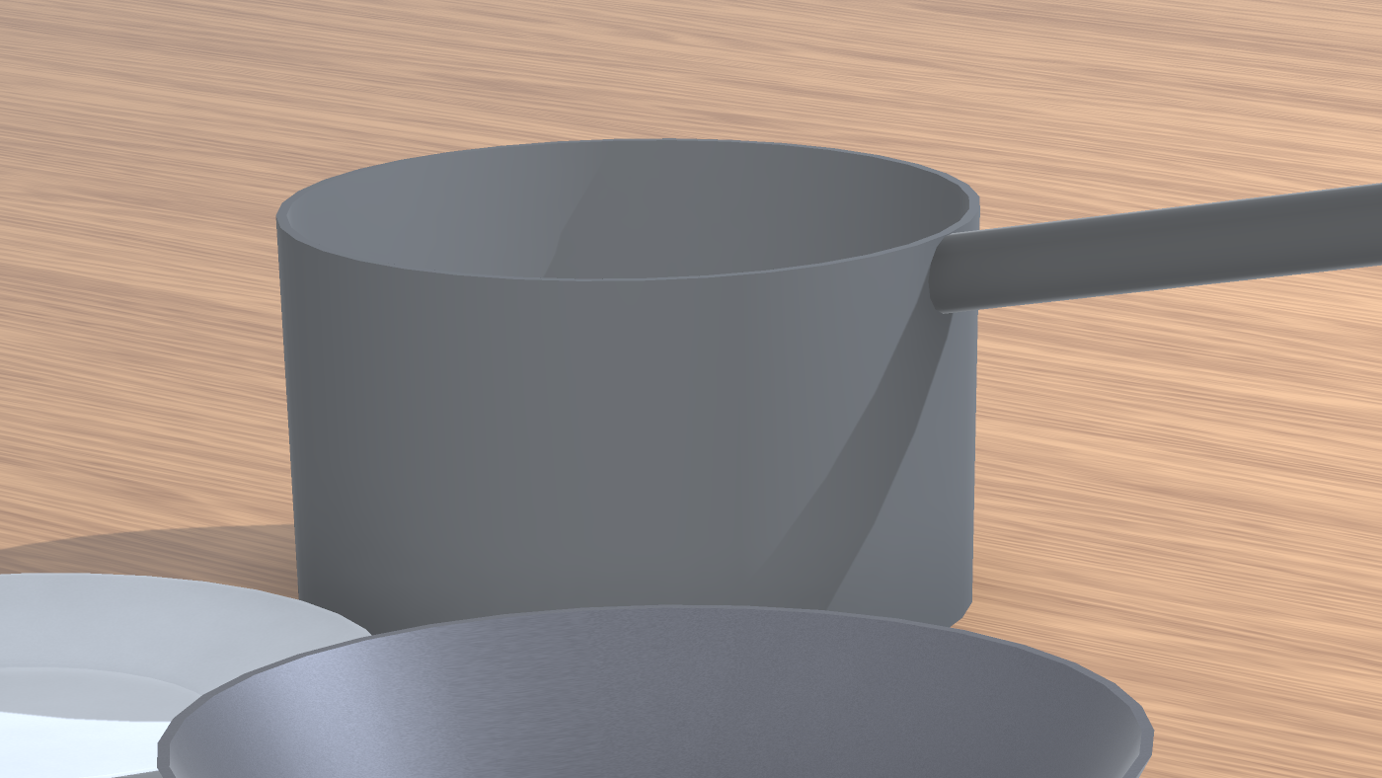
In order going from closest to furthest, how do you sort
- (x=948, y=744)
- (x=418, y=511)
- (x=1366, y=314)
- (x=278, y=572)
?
(x=948, y=744), (x=418, y=511), (x=278, y=572), (x=1366, y=314)

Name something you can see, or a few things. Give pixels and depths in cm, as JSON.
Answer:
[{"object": "pot", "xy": [683, 380], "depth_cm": 168.3}]

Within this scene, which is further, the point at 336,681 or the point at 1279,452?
the point at 1279,452

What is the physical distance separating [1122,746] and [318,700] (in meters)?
0.209

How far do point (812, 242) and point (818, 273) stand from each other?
0.547 ft

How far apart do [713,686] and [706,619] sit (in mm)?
18

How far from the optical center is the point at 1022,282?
1.709 metres

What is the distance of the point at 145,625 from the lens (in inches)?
68.24

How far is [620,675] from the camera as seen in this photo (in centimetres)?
161.0

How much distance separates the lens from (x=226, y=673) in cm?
169.9

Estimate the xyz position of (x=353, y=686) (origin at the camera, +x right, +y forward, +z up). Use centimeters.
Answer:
(-8.5, 158.3, -7.5)

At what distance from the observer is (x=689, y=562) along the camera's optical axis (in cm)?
169.7

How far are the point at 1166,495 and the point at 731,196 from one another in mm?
165

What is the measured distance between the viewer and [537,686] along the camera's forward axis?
5.269 ft

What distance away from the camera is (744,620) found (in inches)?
63.51

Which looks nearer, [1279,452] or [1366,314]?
[1279,452]

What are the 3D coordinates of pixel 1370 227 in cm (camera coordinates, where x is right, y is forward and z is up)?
(18.1, 165.8, 4.3)

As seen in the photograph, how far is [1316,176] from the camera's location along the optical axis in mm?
2376
